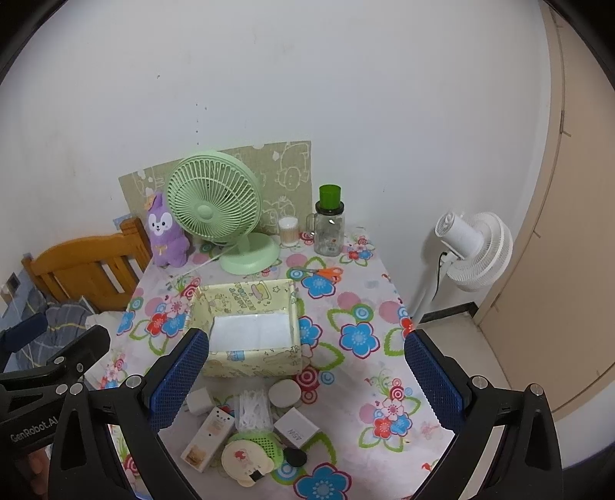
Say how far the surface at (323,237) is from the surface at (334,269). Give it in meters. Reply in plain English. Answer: Around 0.089 m.
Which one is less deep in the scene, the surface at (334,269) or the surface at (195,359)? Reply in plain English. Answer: It looks like the surface at (195,359) is nearer.
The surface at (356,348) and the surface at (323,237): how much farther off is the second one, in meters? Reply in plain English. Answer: It's 0.185 m farther away.
